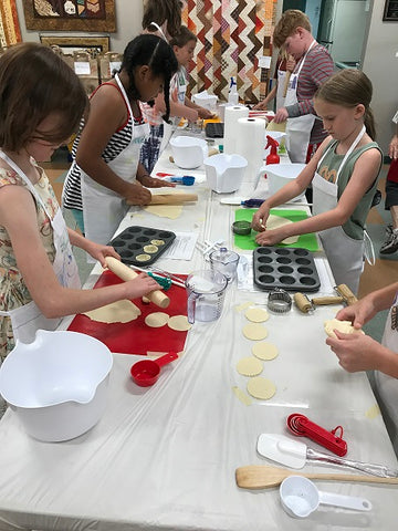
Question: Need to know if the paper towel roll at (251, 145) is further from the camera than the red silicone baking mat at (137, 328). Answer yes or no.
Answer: Yes

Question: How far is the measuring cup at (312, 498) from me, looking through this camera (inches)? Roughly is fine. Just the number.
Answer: 47

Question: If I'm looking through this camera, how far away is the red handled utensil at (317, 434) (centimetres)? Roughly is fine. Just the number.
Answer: 129

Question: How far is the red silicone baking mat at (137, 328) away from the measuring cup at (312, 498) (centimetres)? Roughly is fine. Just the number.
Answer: 59

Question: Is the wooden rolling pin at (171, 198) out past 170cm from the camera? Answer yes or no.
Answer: Yes

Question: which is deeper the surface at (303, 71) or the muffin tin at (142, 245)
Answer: surface at (303, 71)

